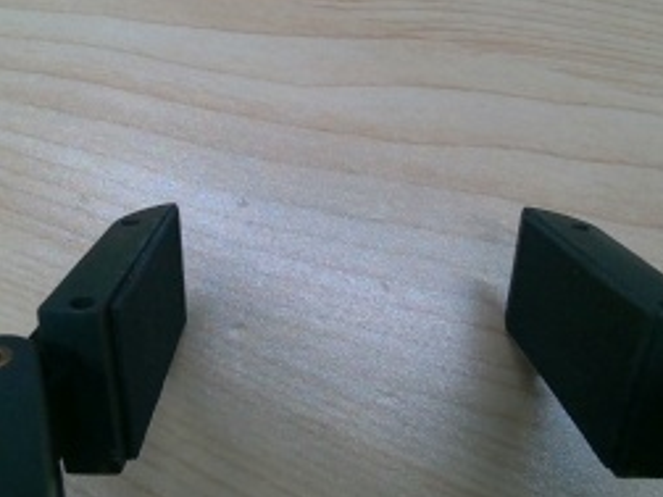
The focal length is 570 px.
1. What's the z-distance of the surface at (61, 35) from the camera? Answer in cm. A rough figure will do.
14
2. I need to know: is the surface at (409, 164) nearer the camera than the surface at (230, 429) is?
No
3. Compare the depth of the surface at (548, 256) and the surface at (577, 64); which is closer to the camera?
surface at (548, 256)
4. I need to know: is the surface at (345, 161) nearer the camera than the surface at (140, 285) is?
No
